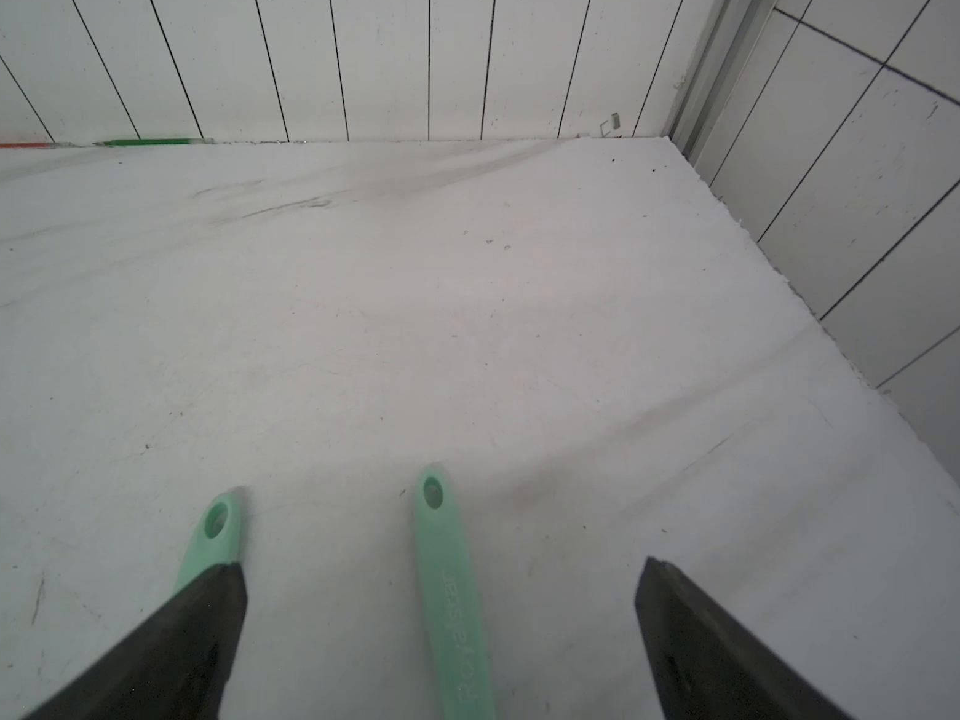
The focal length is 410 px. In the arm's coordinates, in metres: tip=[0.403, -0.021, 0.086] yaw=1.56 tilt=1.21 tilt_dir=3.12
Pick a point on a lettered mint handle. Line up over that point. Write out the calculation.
Lettered mint handle: at (455, 620)
Going straight down, the gripper lands at: (434, 641)
Gap right in the picture ≈ 0.008 m
Gap up in the picture ≈ 0.007 m
Picture right, in the arm's axes = (cos(yaw), sin(yaw)) = (cos(1.56), sin(1.56)) = (0.011, 1.000)
Picture up, in the arm's axes = (-sin(yaw), cos(yaw)) = (-1.000, 0.011)
Move = gap right × picture right + gap up × picture up = 0.008 × (0.011, 1.000) + 0.007 × (-1.000, 0.011) = (-0.007, 0.008) m
New position = tip + move = (0.403, -0.021) + (-0.007, 0.008) = (0.396, -0.013) m
Length of the move = √((-0.007)² + 0.008²) = 0.011 m
Lined up to begin with (within 0.02 m)? 0.011 < 0.02, so yes
